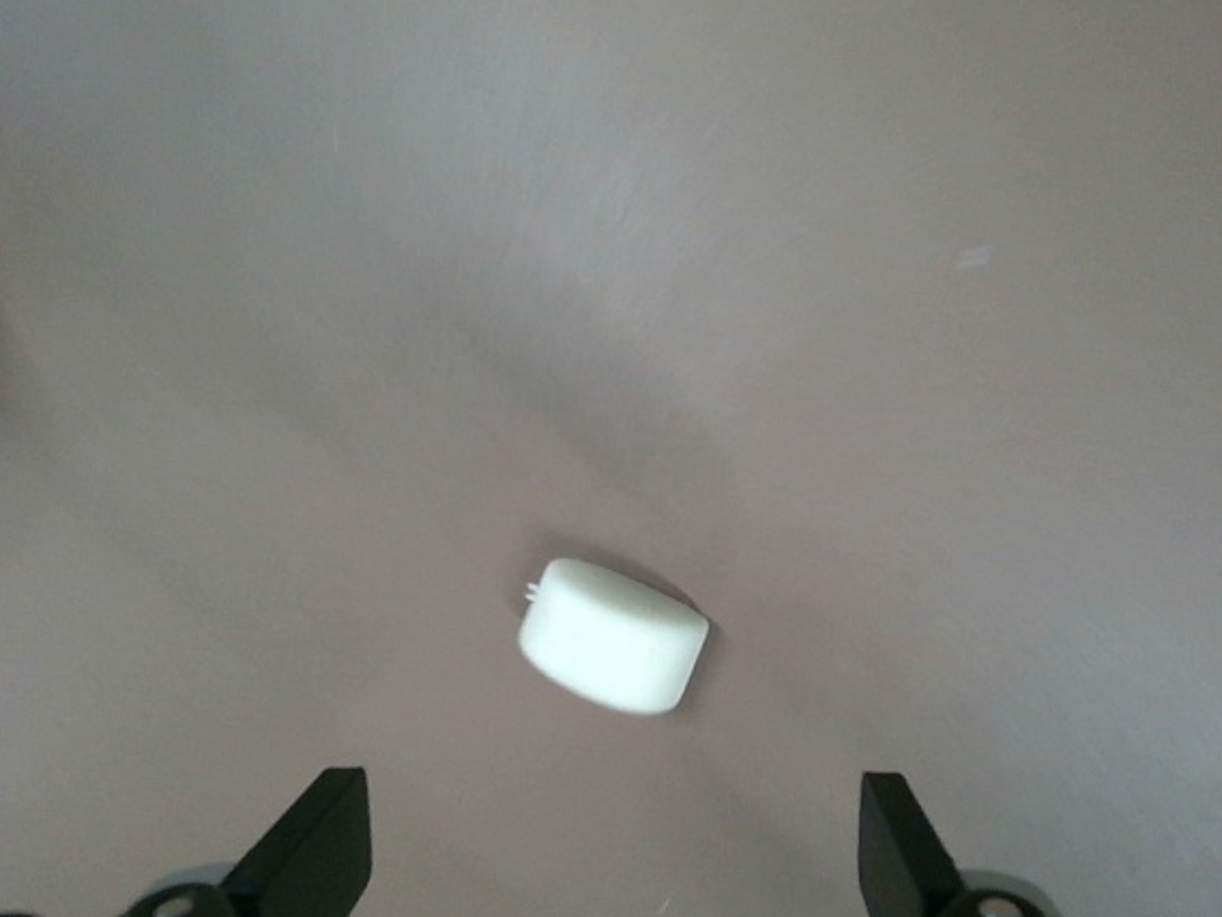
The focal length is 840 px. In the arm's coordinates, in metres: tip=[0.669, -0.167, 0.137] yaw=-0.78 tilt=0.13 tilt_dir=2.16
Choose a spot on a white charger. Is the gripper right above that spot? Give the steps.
White charger: pixel (613, 636)
Going straight down, the gripper lands at: (679, 670)
Gap right in the picture ≈ -0.020 m
Gap up in the picture ≈ 0.012 m
Picture right, in the arm's axes = (cos(yaw), sin(yaw)) = (cos(-0.78), sin(-0.78)) = (0.711, -0.703)
Picture up, in the arm's axes = (-sin(yaw), cos(yaw)) = (0.703, 0.711)
Move = gap right * picture right + gap up * picture up = -0.020 * (0.711, -0.703) + 0.012 * (0.703, 0.711) = (-0.006, 0.023) m
New position = tip + move = (0.669, -0.167) + (-0.006, 0.023) = (0.663, -0.144) m
Distance to move = sqrt((-0.006)^2 + 0.023^2) = 0.024 m
Lined up (within 0.02 m)? 0.024 >= 0.02, so no
